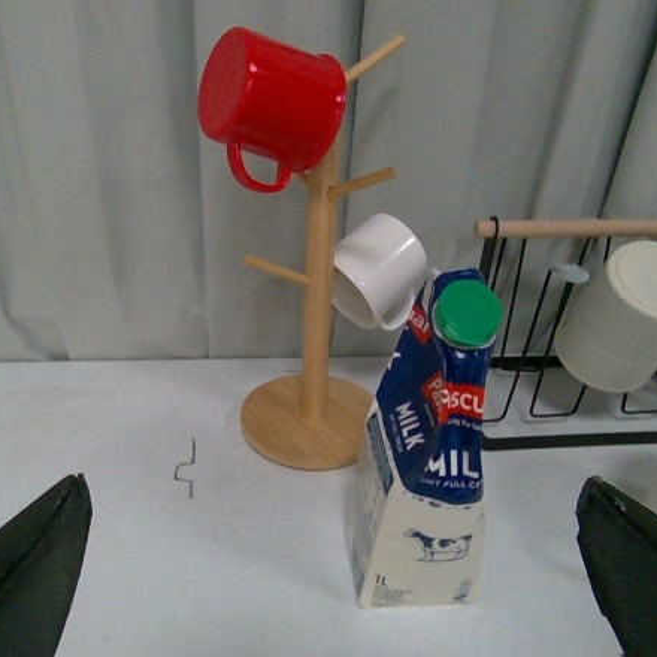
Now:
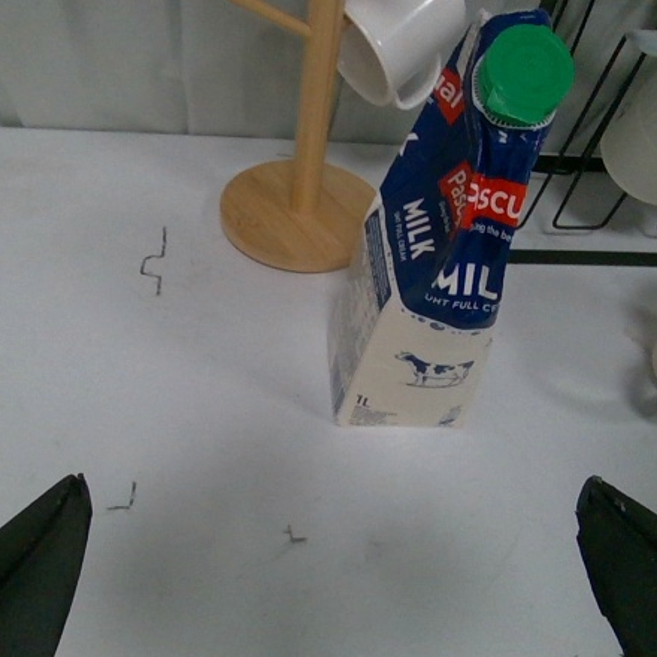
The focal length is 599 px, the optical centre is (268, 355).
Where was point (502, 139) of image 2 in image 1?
[460, 356]
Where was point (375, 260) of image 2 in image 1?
[378, 453]
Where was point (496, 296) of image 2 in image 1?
[478, 475]
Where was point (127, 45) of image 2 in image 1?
[161, 294]
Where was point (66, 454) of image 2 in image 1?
[113, 649]
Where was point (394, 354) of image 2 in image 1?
[403, 532]
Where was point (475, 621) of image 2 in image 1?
out of view
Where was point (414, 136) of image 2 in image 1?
[398, 354]
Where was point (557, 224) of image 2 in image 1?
[534, 413]
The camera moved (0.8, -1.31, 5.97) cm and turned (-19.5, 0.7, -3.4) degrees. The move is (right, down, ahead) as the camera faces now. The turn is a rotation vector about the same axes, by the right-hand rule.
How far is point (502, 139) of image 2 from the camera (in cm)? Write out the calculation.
In image 1: (460, 356)
Lens distortion: small
Without the rotation = (460, 356) rotated by (19.5, -0.7, 3.4) degrees = (468, 157)
Parallax in x = 468 - 502 = -34 px
Pixels from centre = 468 - 268 = 200 px
Depth = (focal length * move right - pixels from centre * move ahead) / parallax = (599 * 0.8 - 200 * 5.97) / (-34) = (479.2 - 1194) / (-34) = -714.8 / (-34) = 21.0 cm
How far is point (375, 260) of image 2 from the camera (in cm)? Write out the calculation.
In image 1: (378, 453)
Lens distortion: small
Without the rotation = (378, 453) rotated by (19.5, -0.7, 3.4) degrees = (371, 253)
Parallax in y = 253 - 260 = -7 px, too small to triangulate
Depth by eye ≈ 28.5 cm
